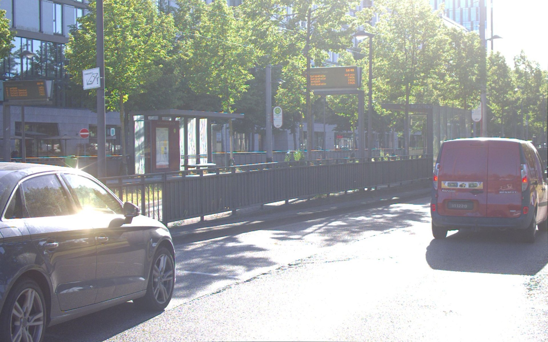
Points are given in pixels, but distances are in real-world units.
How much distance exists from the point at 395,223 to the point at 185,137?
2329 cm

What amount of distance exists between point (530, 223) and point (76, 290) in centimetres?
1002

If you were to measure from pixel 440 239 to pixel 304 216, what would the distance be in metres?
4.41

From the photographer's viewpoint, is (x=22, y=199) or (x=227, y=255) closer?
(x=22, y=199)

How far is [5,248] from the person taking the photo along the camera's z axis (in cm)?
648

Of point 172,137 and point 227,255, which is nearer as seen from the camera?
point 227,255

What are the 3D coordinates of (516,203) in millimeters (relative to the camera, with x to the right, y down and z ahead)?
(3931, 580, 15734)

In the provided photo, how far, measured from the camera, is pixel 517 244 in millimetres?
16592

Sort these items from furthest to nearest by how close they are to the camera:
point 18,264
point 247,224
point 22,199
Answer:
point 247,224 > point 22,199 > point 18,264

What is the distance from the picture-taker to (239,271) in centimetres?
1246

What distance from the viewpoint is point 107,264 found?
791 centimetres

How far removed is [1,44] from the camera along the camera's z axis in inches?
1179

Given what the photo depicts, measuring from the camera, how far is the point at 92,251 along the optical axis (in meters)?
7.64

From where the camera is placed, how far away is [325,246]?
15733 mm

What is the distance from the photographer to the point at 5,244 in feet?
21.3

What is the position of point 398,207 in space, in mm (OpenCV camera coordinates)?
(3311, 1048, 25726)

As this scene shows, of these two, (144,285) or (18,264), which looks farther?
(144,285)

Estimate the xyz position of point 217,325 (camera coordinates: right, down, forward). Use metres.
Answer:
(-0.49, 1.40, 8.73)

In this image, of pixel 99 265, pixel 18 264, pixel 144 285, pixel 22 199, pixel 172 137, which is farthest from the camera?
pixel 172 137

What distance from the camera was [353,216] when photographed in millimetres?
22584

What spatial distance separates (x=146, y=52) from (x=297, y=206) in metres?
19.2

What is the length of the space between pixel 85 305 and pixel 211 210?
10.4m

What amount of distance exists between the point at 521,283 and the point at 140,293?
203 inches
